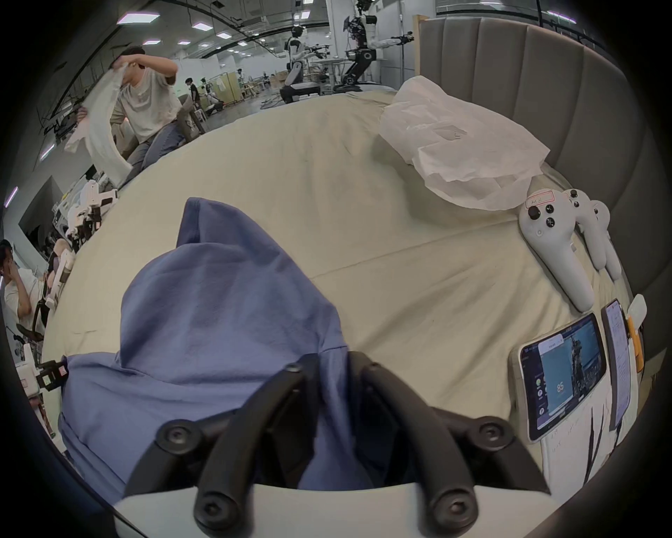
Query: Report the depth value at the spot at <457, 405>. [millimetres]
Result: about 83 mm
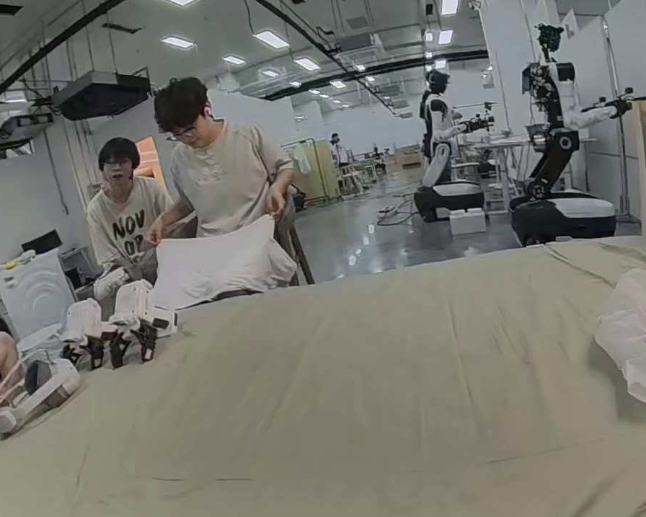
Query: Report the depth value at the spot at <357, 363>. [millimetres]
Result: about 631 mm
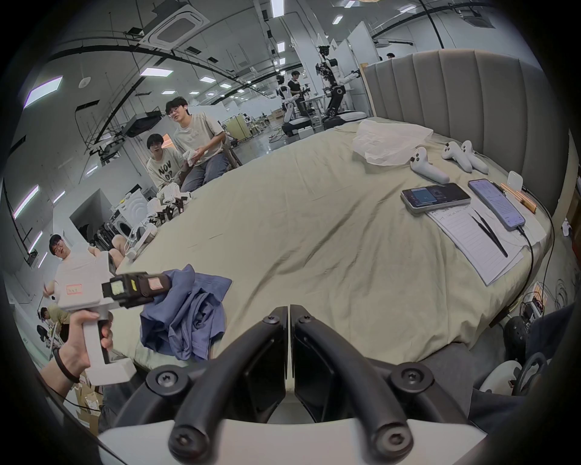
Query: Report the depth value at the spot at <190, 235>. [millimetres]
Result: about 557 mm
